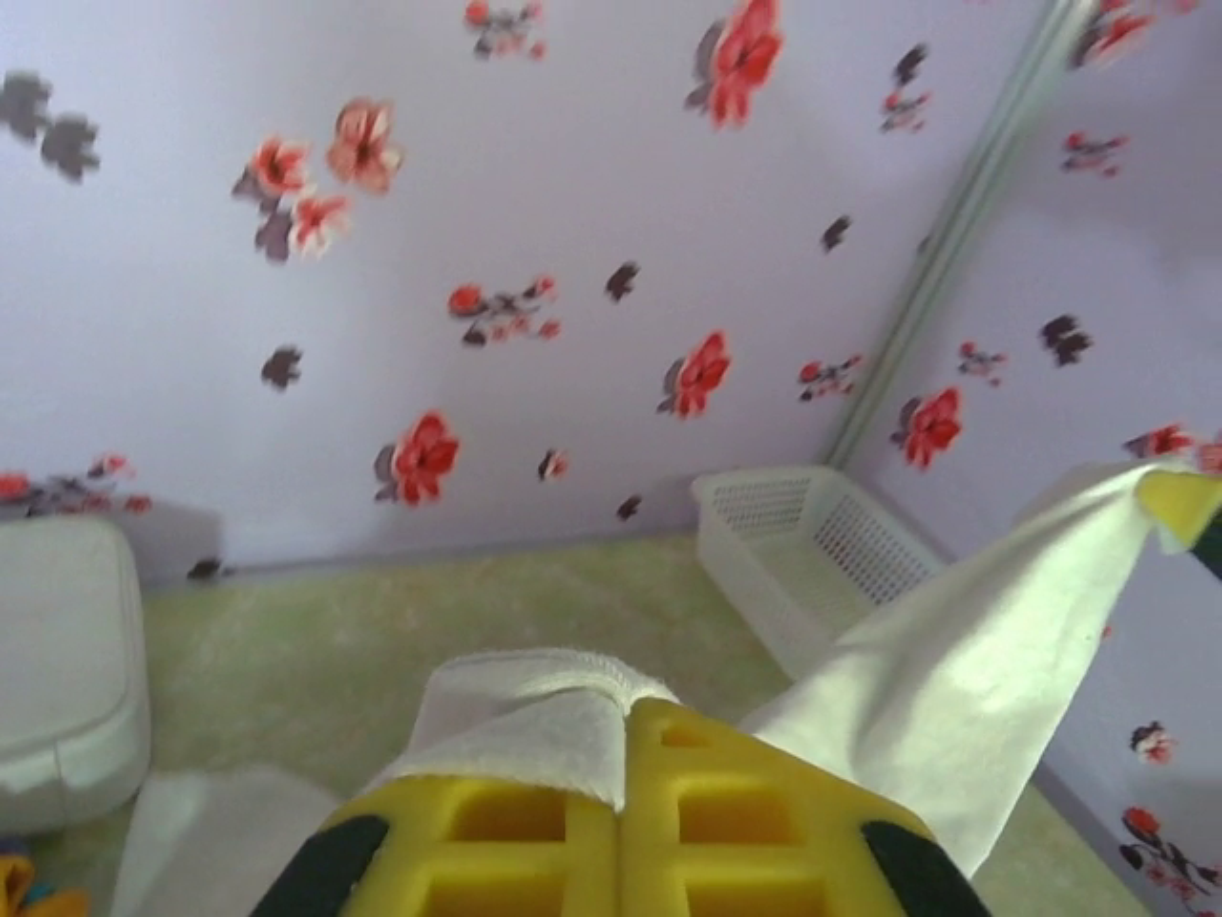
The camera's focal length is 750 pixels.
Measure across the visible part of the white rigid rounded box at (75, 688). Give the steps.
Actual size: about 23.7 cm
Edge pixels: (75, 516), (75, 822)
Size in the image = 822 - 516 = 306 px
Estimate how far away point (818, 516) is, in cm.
103.6
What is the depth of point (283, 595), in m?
0.729
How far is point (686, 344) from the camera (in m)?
0.851
